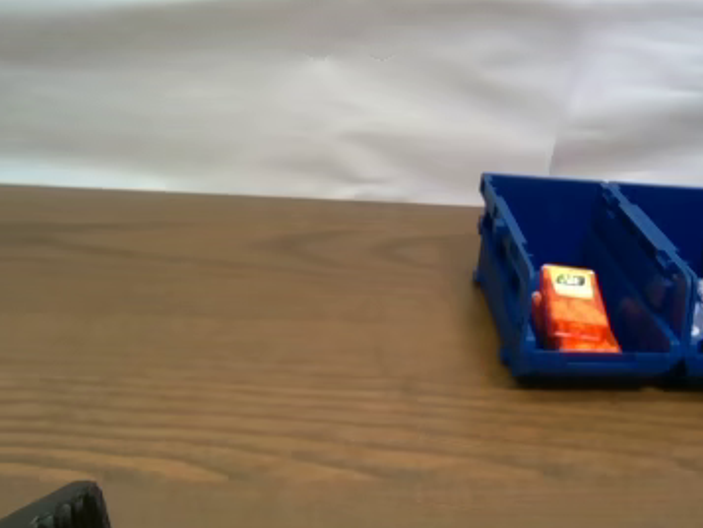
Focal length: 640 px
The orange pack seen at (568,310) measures 1.7 in across.
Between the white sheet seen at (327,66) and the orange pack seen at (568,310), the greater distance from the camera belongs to the white sheet.
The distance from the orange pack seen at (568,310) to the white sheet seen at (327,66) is 12.2 in.
